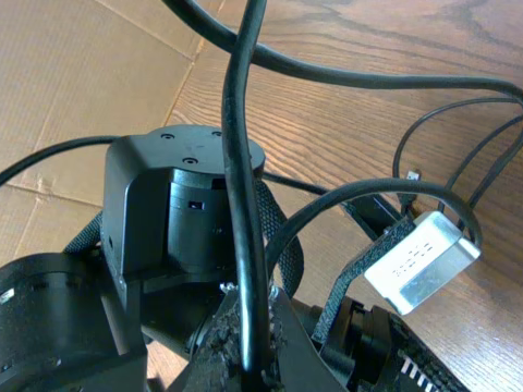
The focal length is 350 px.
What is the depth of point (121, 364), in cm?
14.7
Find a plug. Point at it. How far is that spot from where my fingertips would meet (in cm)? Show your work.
Where the fingertips would meet: at (247, 324), depth ~ 9.5 cm
Plug: at (434, 252), depth ~ 14.4 cm
Forward = object depth - fingertip depth = 14.4 - 9.5 = 4.9 cm
Right of the fingertips ~ 7.6 cm
Down from the fingertips ~ -1.1 cm
Total distance = sqrt(forward**2 + right**2 + down**2) = sqrt(4.9**2 + 7.6**2 + (-1.1)**2) = 9.1 cm
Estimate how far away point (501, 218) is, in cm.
29.9
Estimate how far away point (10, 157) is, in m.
0.662
